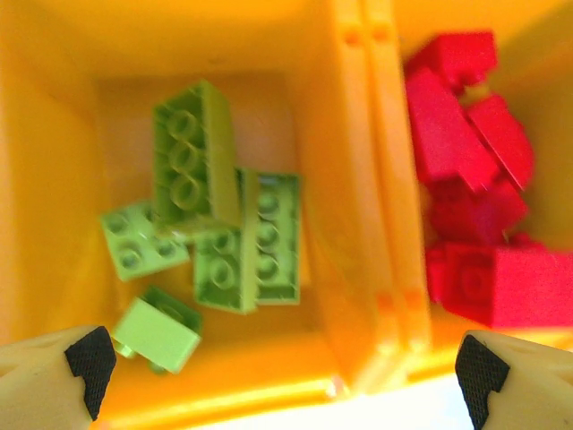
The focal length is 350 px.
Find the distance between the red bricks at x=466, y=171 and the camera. 6.6in
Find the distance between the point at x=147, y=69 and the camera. 6.6in
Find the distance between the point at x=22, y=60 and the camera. 4.7in
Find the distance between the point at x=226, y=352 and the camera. 6.7in
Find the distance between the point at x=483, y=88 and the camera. 7.8in
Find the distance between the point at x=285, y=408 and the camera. 5.8in
